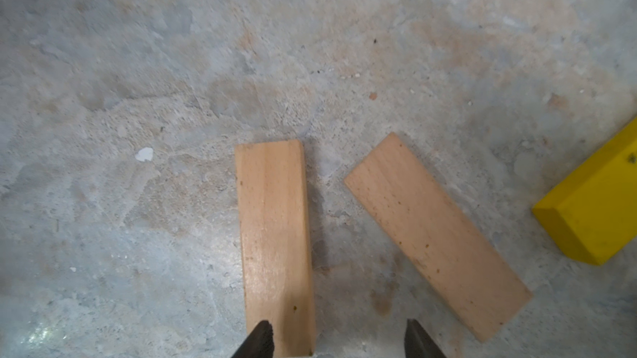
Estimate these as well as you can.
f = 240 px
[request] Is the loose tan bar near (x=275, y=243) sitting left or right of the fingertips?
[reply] left
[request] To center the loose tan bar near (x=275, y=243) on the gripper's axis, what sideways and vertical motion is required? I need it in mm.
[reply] 27 mm left; 21 mm up.
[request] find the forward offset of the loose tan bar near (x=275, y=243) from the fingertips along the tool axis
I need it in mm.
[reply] 24 mm forward.
